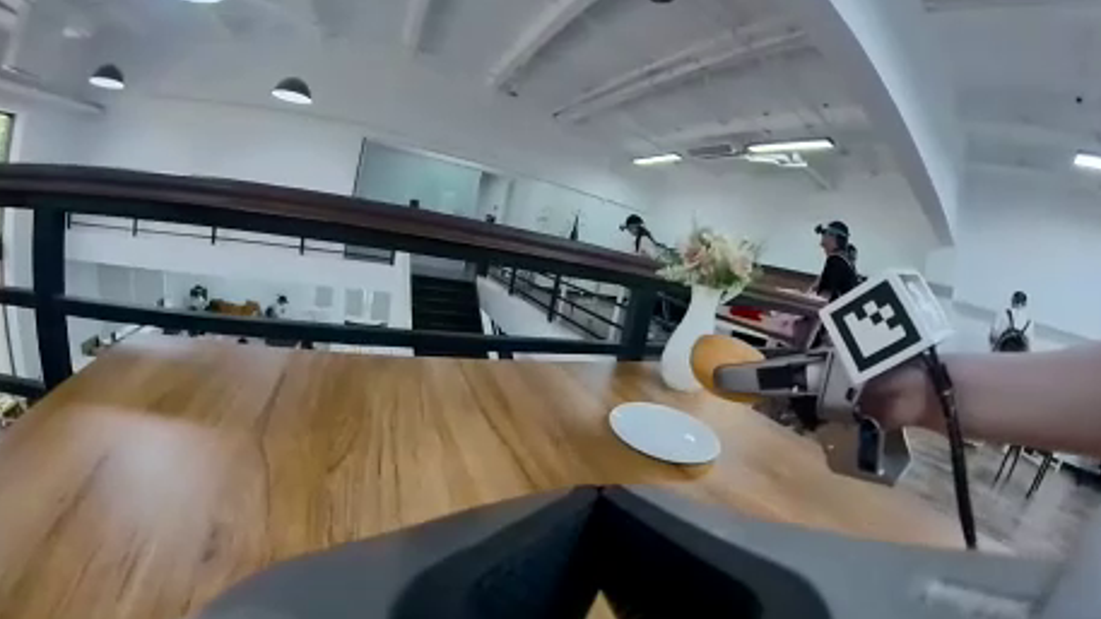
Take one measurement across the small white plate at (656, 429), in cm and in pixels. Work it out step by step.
Physical size ≈ 15.6 cm
Opposite edges: (610, 414), (719, 451)
Size in pixels = √((719 - 610)² + (451 - 414)²) = 115 px
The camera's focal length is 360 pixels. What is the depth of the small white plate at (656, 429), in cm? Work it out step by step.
Depth = focal length · physical size / size in pixels = 360 · 15.6 / 115 = 48.8 cm
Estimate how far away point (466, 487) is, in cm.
29.6
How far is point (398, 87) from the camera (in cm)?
461.3
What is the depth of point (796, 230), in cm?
475.6
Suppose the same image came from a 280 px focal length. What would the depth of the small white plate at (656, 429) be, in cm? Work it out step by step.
Depth = focal length · physical size / size in pixels = 280 · 15.6 / 115 = 38.0 cm
